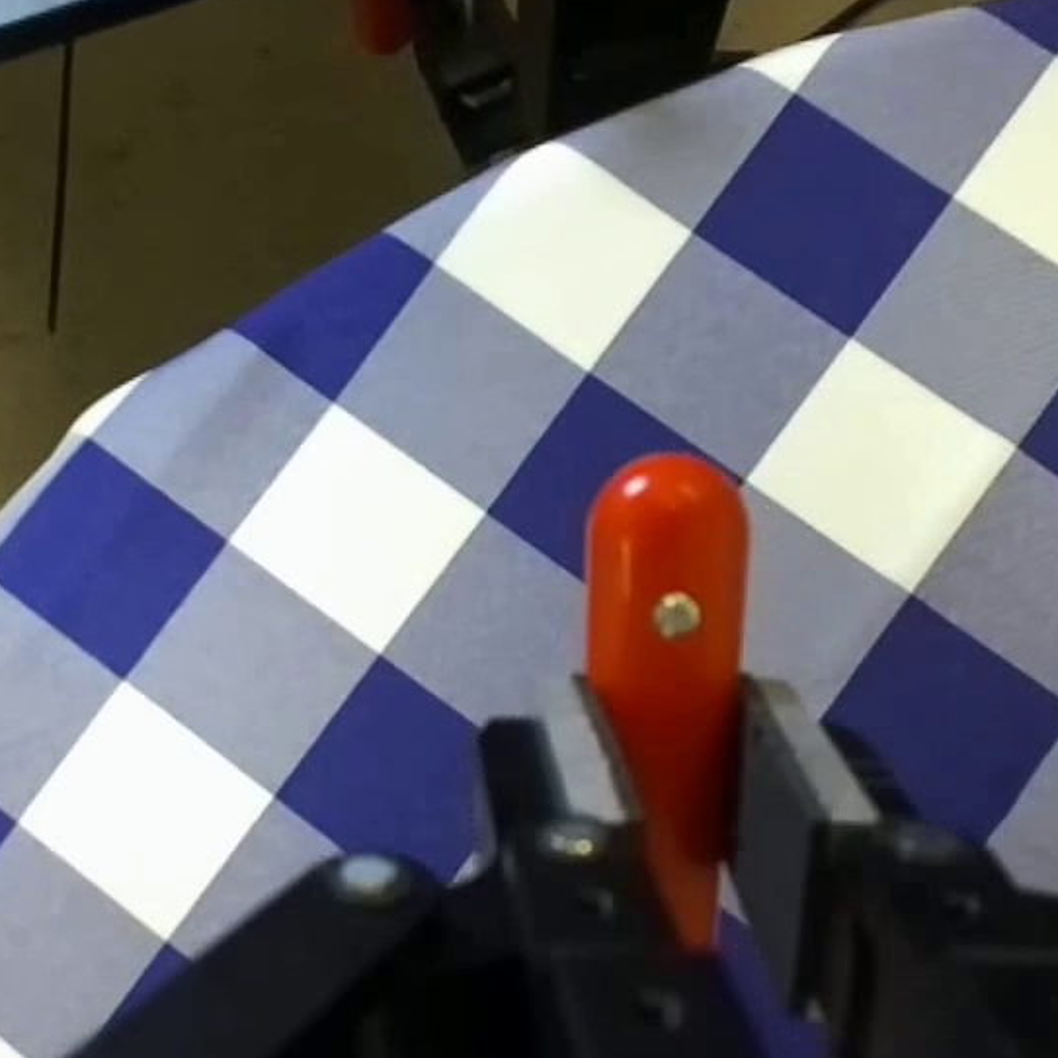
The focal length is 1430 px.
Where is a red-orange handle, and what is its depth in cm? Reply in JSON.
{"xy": [668, 526], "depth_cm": 16.0}
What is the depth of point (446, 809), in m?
0.327
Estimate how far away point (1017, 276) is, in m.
0.326
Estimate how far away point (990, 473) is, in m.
0.323
